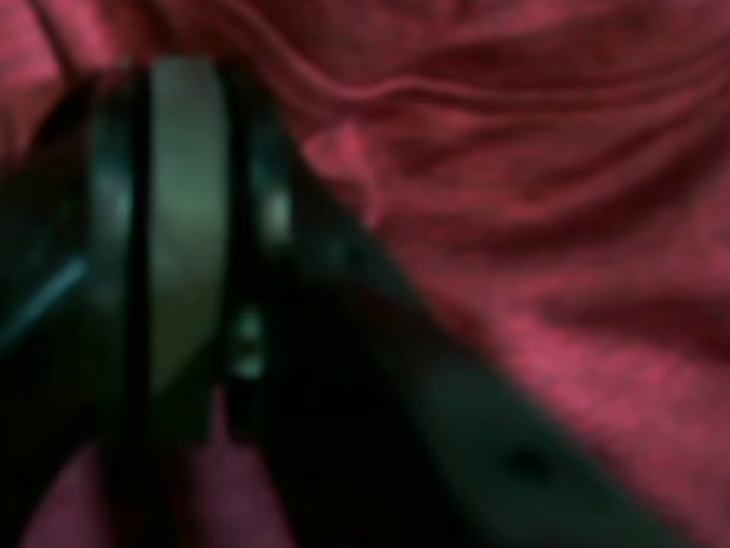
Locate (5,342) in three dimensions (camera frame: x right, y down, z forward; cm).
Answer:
(-3.2, 0.6, 7.5)

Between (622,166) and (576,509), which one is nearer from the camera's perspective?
(576,509)

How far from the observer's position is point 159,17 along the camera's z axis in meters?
0.119

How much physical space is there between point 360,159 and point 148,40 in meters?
0.040

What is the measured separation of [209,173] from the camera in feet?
0.309

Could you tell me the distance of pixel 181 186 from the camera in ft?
0.304

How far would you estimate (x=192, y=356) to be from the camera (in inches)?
3.80

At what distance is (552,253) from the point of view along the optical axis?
165mm

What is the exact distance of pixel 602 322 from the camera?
0.174 metres

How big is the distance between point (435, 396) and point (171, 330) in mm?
34

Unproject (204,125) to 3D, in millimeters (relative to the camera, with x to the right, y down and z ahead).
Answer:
(-18, -16, 97)

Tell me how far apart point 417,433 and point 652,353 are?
12.1 centimetres

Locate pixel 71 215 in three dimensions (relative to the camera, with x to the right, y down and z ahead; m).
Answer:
(-0.030, -0.006, 0.088)

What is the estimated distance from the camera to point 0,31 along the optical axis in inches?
4.16

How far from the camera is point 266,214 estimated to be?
0.091m

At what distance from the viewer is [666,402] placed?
0.605ft

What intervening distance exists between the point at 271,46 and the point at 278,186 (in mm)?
43
